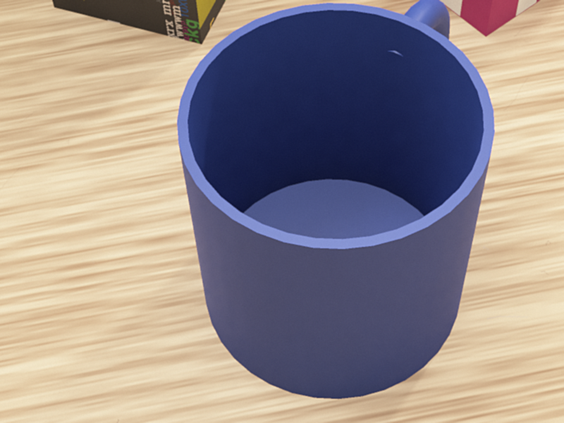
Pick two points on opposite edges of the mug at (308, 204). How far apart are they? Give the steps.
True size ≈ 8.7 cm
Endpoints: (192, 225), (486, 174)
Size in pixels = sqrt((486 - 192)^2 + (225 - 174)^2) = 298 px
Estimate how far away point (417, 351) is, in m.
0.348
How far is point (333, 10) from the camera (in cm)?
33.2
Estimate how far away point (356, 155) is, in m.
0.389
